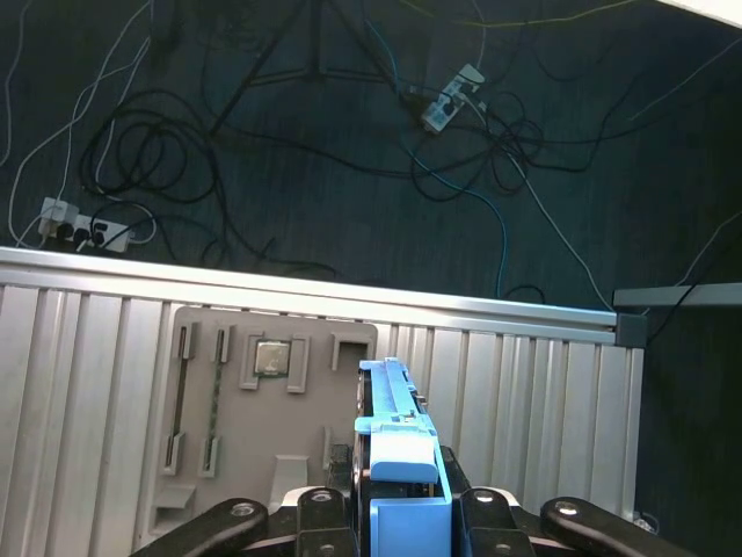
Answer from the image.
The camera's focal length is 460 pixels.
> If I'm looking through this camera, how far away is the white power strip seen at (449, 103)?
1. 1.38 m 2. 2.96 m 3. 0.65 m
1.
